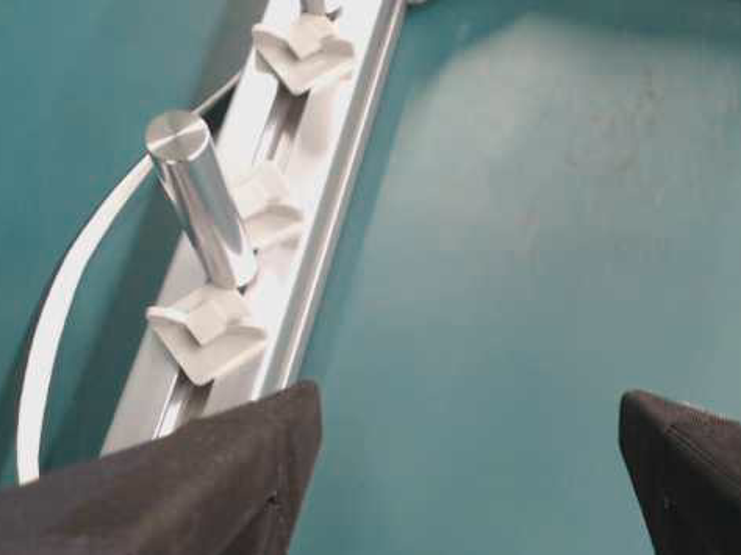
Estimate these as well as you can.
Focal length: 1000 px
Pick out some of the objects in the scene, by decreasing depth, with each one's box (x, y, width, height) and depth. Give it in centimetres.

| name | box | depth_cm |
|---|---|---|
| white cable | [16, 73, 225, 410] | 26.1 |
| white plastic clip | [252, 13, 103, 82] | 25.1 |
| aluminum rail | [103, 0, 302, 453] | 24.9 |
| white plastic clip | [231, 161, 72, 88] | 23.2 |
| white plastic clip | [145, 285, 122, 100] | 22.0 |
| silver metal cylinder | [145, 111, 111, 178] | 18.4 |

